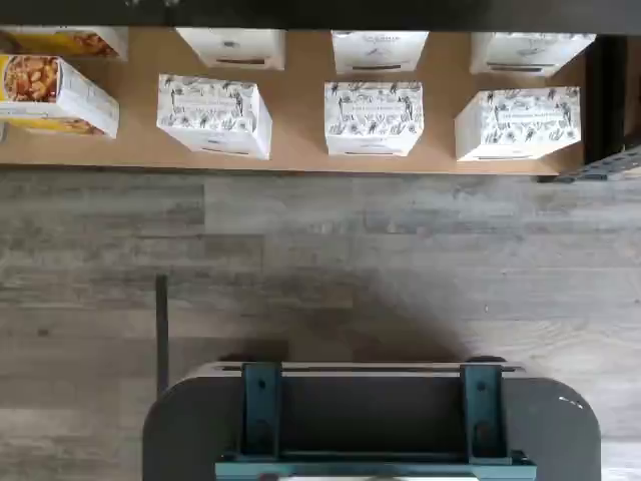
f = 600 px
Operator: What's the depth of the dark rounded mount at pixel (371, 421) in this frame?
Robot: 68.9 cm from the camera.
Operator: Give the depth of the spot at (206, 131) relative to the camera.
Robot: The camera is 75.5 cm from the spot at (206, 131).
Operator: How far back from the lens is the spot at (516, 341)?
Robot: Maybe 99.1 cm.
